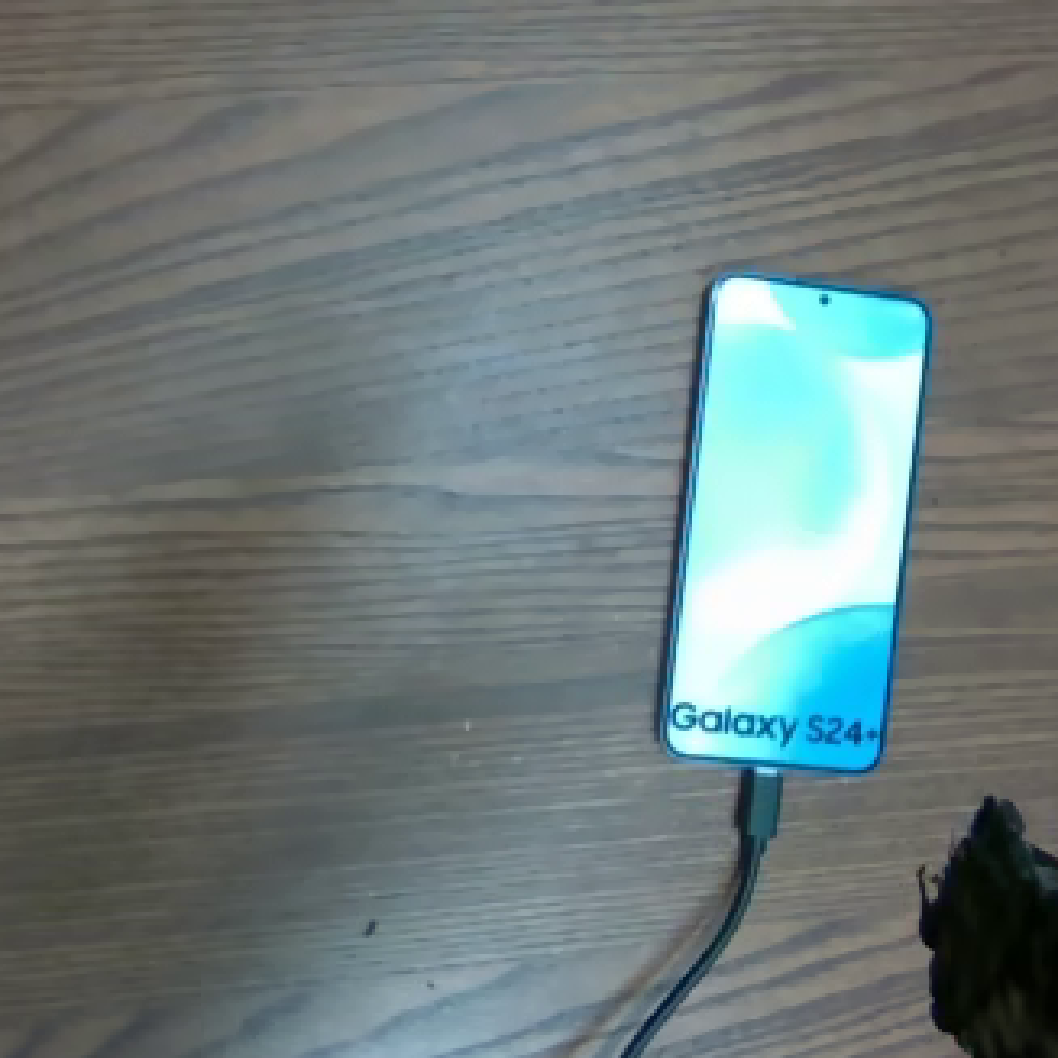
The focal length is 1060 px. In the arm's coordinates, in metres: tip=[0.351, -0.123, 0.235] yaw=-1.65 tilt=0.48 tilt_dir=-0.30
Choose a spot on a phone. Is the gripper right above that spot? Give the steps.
Phone: at (816, 347)
Where the gripper would land: (373, 629)
Offset right in the picture ≈ 0.141 m
Offset up in the picture ≈ 0.092 m
Picture right, in the arm's axes = (cos(yaw), sin(yaw)) = (cos(-1.65), sin(-1.65)) = (-0.079, -0.997)
Picture up, in the arm's axes = (-sin(yaw), cos(yaw)) = (0.997, -0.079)
Move = offset right · picture right + offset up · picture up = 0.141 · (-0.079, -0.997) + 0.092 · (0.997, -0.079) = (0.081, -0.148) m
Target = tip + move = (0.351, -0.123) + (0.081, -0.148) = (0.432, -0.271) m
Length of the move = √(0.081² + (-0.148)²) = 0.169 m
Lined up (within 0.02 m)? 0.169 ≥ 0.02, so no
